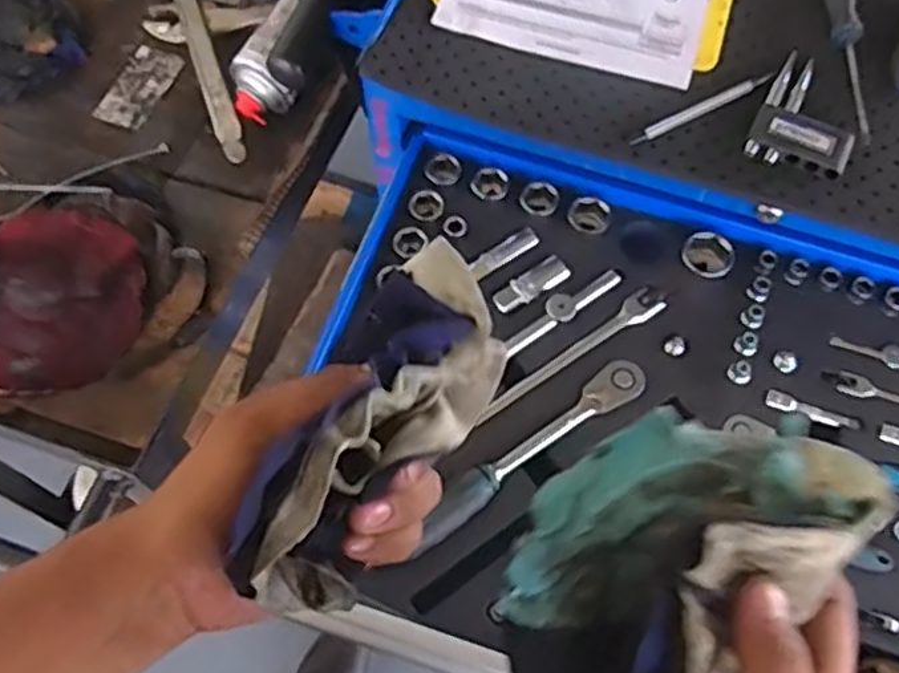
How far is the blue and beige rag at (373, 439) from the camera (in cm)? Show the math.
Endpoints: (470, 270), (241, 596)
Actual size ≈ 15.6 cm
Size in pixels = sqrt((470 - 241)^2 + (596 - 270)^2) = 398 px
Focal length ≈ 840 px
Distance = focal length * actual size / size in pixels = 840 * 15.6 / 398 = 32.9 cm
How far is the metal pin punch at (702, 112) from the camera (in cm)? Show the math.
Endpoints: (630, 143), (776, 74)
Actual size ≈ 12.5 cm
Size in pixels = sqrt((776 - 630)^2 + (143 - 74)^2) = 161 px
Distance = focal length * actual size / size in pixels = 840 * 12.5 / 161 = 65.2 cm
